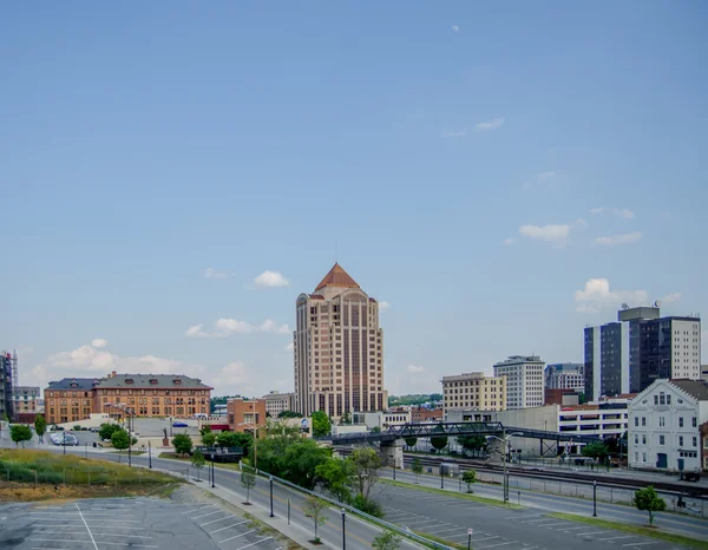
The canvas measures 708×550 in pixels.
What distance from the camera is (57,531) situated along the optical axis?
199ft

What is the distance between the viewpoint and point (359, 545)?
5409 cm

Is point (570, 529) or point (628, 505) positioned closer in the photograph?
point (570, 529)

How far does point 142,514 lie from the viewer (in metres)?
69.1

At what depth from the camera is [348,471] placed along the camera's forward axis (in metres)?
72.8

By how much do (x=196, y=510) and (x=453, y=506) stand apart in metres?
27.1

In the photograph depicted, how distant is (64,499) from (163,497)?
1001cm

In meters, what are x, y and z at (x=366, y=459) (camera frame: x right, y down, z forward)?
(1.26, 18.76, 75.00)

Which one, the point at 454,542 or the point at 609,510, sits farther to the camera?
the point at 609,510

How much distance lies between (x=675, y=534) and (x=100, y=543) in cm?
4699

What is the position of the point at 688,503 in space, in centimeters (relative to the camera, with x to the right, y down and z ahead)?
(3557, 2428, 7850)

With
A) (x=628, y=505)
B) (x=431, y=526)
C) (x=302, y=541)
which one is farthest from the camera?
(x=628, y=505)

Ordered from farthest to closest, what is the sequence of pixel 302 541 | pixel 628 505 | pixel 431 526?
pixel 628 505 > pixel 431 526 > pixel 302 541

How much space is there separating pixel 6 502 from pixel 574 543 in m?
55.1

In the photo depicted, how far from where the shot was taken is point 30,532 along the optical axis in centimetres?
5997

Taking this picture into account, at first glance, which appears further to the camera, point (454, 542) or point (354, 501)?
point (354, 501)

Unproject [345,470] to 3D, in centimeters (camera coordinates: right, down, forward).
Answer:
(-86, 1890, 7144)

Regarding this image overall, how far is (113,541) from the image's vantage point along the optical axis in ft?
189

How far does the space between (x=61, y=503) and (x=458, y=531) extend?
3997 centimetres

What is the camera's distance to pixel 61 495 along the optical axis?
261ft

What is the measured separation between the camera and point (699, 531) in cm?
6341

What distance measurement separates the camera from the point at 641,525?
65875 mm

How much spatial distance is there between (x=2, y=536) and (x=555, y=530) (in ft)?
150
